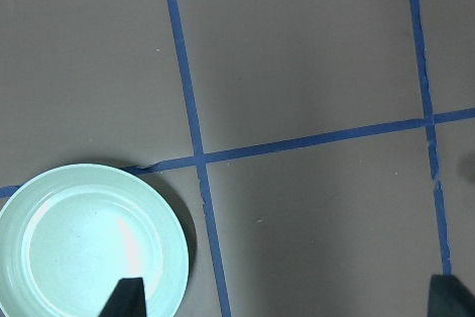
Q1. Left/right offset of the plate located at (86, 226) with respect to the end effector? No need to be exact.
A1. 18 centimeters to the left.

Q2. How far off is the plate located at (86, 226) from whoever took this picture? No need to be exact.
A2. 46 centimeters.

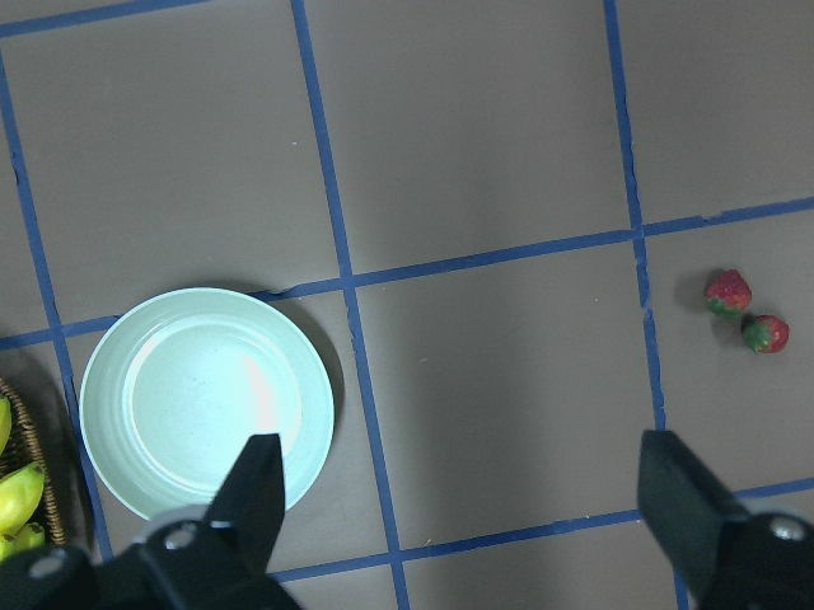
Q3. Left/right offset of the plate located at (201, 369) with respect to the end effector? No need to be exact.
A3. 19 centimeters to the left.

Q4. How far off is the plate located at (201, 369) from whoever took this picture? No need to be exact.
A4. 46 centimeters.

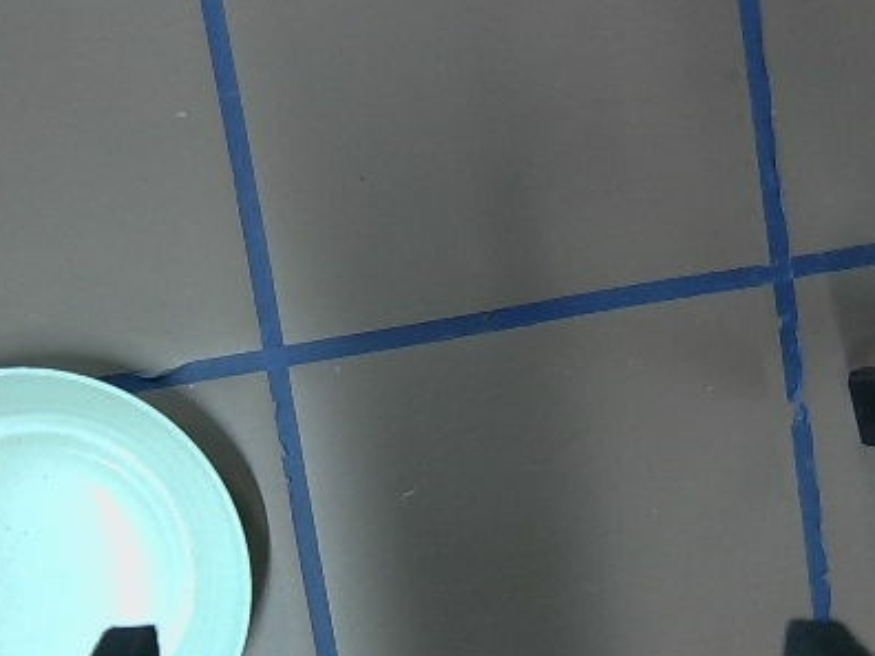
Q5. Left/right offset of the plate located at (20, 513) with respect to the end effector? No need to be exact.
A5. 18 centimeters to the left.

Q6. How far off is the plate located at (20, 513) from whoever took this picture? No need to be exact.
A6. 46 centimeters.

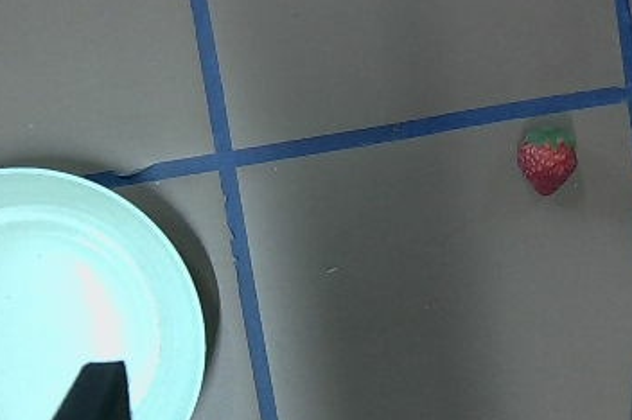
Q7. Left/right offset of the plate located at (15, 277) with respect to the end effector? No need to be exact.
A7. 19 centimeters to the left.

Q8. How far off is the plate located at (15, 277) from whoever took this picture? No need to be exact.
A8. 46 centimeters.

